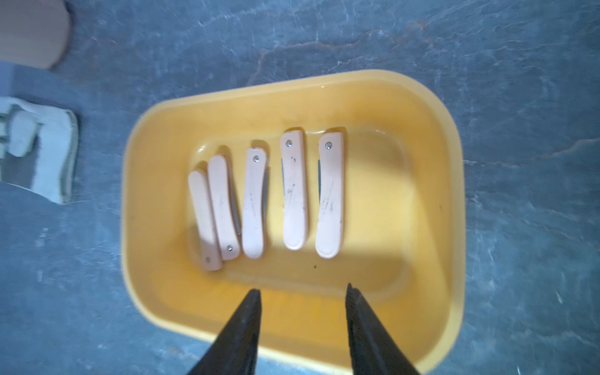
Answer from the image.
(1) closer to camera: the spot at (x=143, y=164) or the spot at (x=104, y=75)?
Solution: In the comparison between the spot at (x=143, y=164) and the spot at (x=104, y=75), the closer to the camera is the spot at (x=143, y=164).
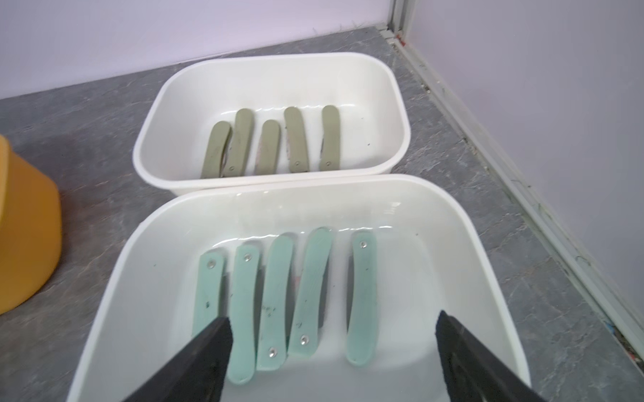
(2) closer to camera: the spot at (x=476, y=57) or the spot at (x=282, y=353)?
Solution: In the comparison between the spot at (x=476, y=57) and the spot at (x=282, y=353), the closer to the camera is the spot at (x=282, y=353).
